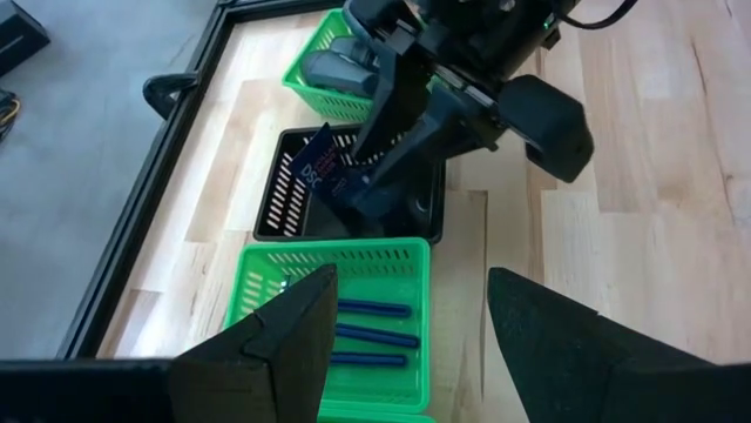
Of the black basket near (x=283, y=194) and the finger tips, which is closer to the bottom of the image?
the finger tips

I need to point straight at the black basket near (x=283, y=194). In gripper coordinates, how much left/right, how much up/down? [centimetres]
9.9 centimetres left / 4.6 centimetres down

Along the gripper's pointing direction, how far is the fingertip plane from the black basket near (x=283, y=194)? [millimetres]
237 millimetres

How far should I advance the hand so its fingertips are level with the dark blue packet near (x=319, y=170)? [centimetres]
19.2 centimetres

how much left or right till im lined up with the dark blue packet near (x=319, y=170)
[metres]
0.057 metres left

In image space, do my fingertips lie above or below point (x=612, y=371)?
above

